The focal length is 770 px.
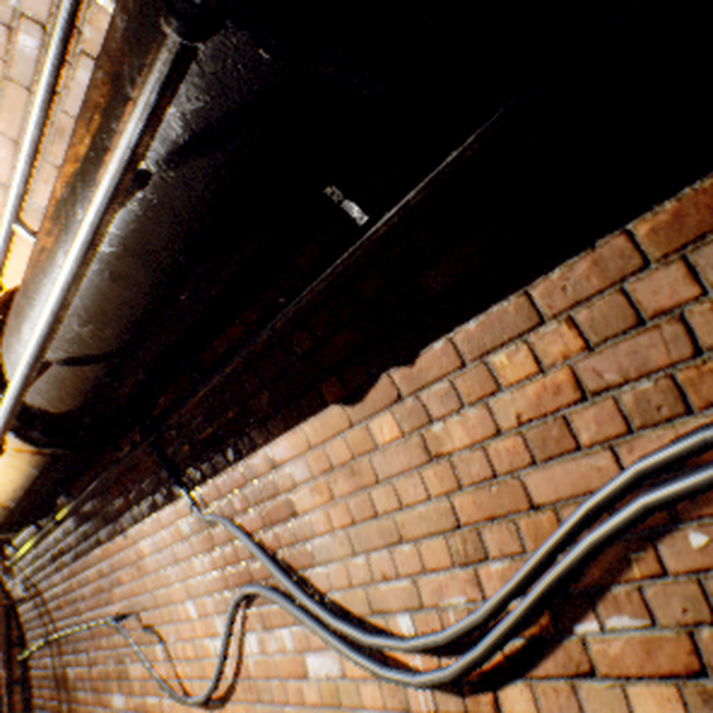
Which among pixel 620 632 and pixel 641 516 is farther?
pixel 620 632

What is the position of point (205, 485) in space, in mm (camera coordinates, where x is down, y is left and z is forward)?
(538, 670, 3662)

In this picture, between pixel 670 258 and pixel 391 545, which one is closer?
pixel 670 258

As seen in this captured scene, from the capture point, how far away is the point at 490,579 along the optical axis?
214 centimetres

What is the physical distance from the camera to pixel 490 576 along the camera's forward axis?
2.14m

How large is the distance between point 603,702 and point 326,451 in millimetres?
1143

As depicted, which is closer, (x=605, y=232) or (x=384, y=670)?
(x=605, y=232)

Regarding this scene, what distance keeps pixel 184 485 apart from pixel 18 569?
5500 millimetres

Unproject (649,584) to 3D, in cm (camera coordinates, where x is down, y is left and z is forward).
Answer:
(45, -61, 169)

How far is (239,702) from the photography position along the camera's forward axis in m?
3.85

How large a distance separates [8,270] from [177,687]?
99.7 inches

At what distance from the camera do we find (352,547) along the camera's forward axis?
2.73 meters

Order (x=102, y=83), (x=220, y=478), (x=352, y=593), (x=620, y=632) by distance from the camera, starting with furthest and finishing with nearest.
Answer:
1. (x=220, y=478)
2. (x=352, y=593)
3. (x=620, y=632)
4. (x=102, y=83)

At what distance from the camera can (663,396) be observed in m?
1.54

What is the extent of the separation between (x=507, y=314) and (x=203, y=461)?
2.11 m

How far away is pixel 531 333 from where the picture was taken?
1766 mm

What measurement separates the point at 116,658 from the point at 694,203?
5.50 m

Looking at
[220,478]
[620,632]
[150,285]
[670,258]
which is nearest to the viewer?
[670,258]

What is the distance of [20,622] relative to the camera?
9.48 metres

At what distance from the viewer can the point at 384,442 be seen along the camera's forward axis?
7.89 feet

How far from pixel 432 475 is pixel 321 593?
96 cm

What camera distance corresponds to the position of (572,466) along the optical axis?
1801 mm

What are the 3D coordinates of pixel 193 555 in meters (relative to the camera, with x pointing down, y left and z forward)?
(0.93, 0.79, 4.08)
